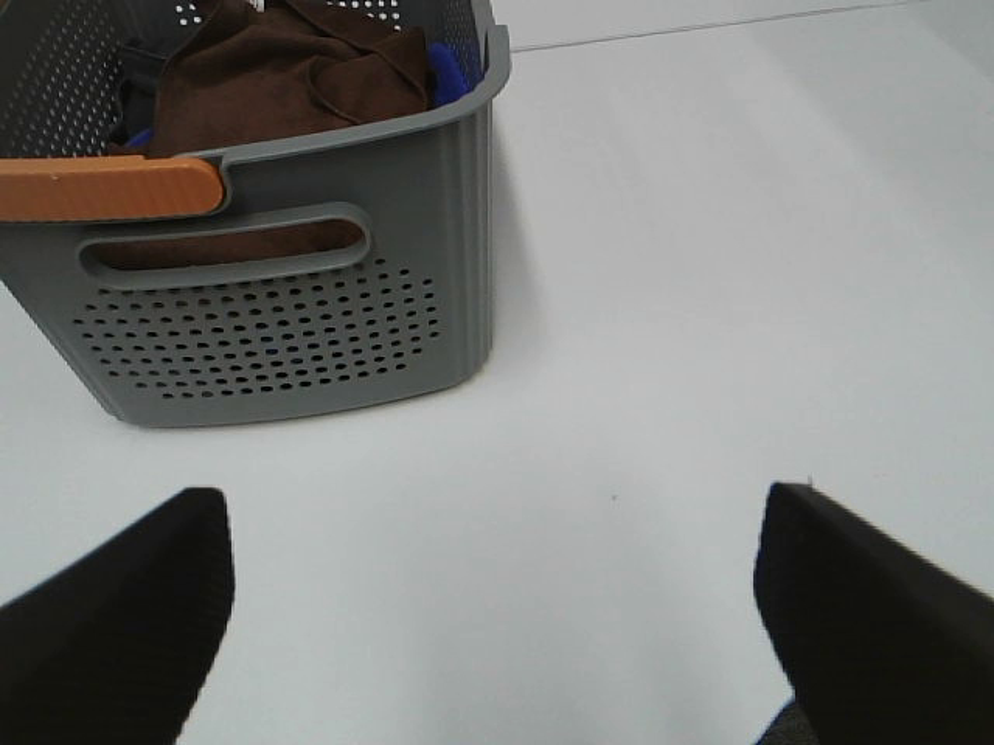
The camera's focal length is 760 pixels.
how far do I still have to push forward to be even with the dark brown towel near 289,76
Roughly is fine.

About 43cm.

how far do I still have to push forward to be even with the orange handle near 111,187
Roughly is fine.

About 19cm.

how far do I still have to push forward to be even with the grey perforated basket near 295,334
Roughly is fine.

About 25cm.

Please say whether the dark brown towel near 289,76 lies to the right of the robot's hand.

No.

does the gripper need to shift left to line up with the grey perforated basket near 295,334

Yes.

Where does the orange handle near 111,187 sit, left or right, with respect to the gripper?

Left.

